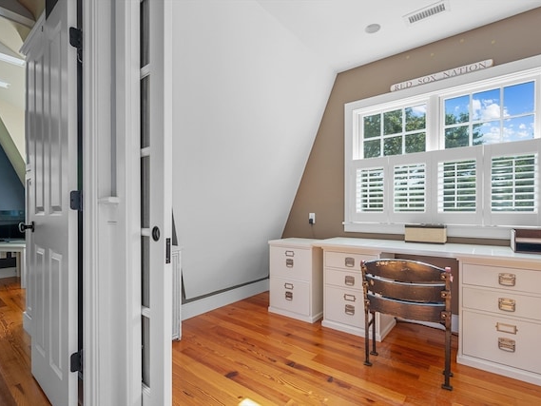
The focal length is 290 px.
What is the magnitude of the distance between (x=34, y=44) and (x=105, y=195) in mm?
1308

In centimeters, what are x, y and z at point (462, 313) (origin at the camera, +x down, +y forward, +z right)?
(78, 198, 136)

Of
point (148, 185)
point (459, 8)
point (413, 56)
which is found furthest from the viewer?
point (413, 56)

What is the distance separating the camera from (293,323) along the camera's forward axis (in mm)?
2760

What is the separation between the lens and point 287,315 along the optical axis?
9.64 feet

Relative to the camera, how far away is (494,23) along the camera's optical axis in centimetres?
228

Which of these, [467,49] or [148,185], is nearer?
[148,185]

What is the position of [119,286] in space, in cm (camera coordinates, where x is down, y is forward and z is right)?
(37, 129, -67)

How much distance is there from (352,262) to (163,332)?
177cm

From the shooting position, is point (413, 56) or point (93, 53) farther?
point (413, 56)

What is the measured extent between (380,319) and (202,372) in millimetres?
1459

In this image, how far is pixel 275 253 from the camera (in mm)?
3070

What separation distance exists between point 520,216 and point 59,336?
3152mm

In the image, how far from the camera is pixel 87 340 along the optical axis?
52.2 inches

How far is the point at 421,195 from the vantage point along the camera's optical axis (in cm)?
265

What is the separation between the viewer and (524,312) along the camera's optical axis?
5.80ft

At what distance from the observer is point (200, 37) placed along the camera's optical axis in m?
1.93

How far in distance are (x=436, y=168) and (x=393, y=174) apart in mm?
394

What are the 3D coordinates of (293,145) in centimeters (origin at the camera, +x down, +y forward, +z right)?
(-64, 317, 26)

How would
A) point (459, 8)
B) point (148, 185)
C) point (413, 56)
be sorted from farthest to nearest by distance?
point (413, 56)
point (459, 8)
point (148, 185)

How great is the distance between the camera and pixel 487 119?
7.75 ft

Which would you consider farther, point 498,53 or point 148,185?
point 498,53

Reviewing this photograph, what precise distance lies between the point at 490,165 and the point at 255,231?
2349 mm
